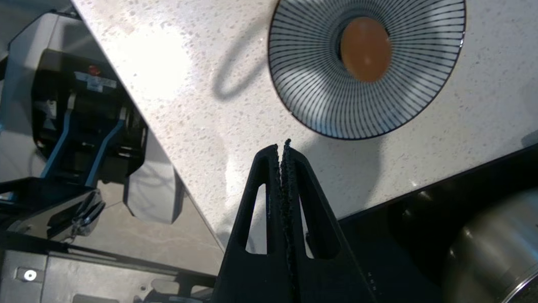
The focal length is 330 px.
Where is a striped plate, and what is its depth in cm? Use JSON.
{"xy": [323, 91], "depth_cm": 33.6}
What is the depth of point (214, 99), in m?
0.35
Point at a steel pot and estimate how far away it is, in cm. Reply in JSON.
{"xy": [510, 274], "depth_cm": 33.5}
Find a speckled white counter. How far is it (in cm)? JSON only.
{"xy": [185, 76], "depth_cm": 33.9}
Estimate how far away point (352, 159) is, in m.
0.39
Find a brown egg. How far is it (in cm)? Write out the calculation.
Position in the image: (365, 49)
Edges: (365, 17), (365, 82)
Apparent size = 82 - 17 = 65 px
Actual size: about 5.6 cm
Depth = focal length * actual size / apparent size = 330 * 5.6 / 65 = 28.4 cm
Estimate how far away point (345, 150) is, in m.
0.39
